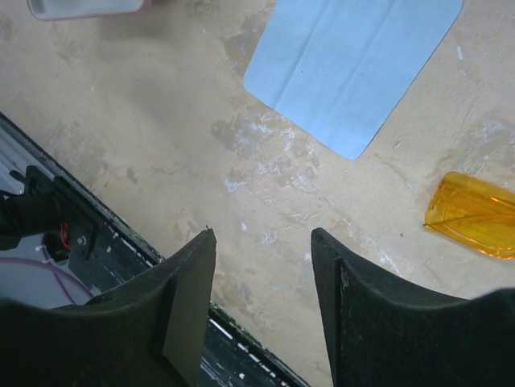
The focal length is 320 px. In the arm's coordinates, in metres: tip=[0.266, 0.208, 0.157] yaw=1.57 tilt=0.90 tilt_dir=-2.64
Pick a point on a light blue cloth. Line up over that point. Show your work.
Light blue cloth: at (335, 64)
Where the gripper would land: (350, 196)
Error right in the image ≈ -0.014 m
Error up in the image ≈ 0.110 m
Image right, in the arm's axes = (cos(yaw), sin(yaw)) = (cos(1.57), sin(1.57)) = (0.001, 1.000)
Image up, in the arm's axes = (-sin(yaw), cos(yaw)) = (-1.000, 0.001)
Move = error right · image right + error up · image up = -0.014 · (0.001, 1.000) + 0.110 · (-1.000, 0.001) = (-0.110, -0.014) m
New position = tip + move = (0.266, 0.208) + (-0.110, -0.014) = (0.156, 0.194) m
Length of the move = √((-0.110)² + (-0.014)²) = 0.111 m
Already lined up (within 0.02 m)? 0.111 ≥ 0.02, so no
